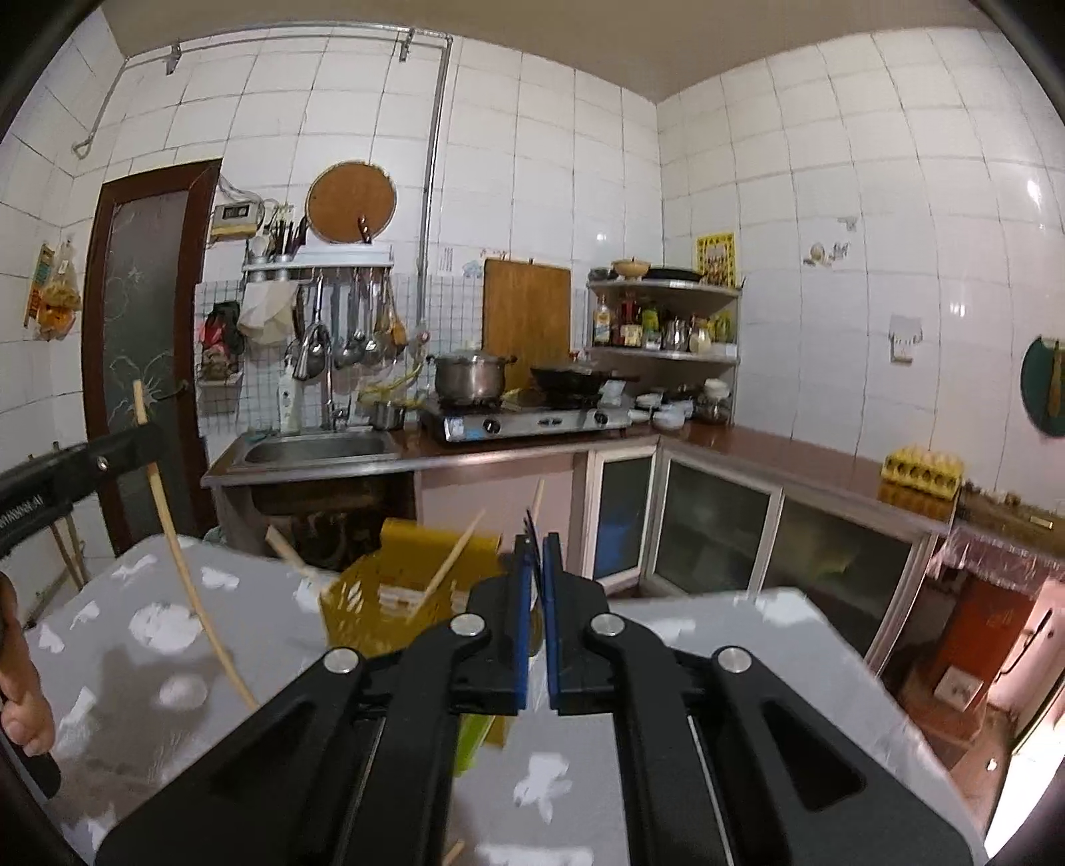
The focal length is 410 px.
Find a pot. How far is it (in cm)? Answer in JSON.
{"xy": [467, 377], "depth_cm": 134.1}
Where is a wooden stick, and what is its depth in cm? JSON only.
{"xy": [464, 539], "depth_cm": 32.6}
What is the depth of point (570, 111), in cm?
167.4
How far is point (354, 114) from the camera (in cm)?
122.2
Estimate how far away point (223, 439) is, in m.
1.292
